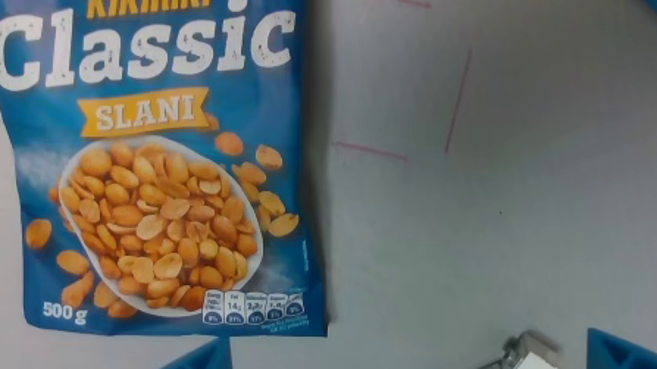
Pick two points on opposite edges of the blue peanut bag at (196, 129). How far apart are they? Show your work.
Physical span ≈ 15.9 cm
Endpoints: (11, 137), (300, 126)
Apparent span = √((300 − 11)² + (137 − 126)²) = 289 px
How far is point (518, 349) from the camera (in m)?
0.57
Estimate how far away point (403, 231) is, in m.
0.54
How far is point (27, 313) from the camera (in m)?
0.55
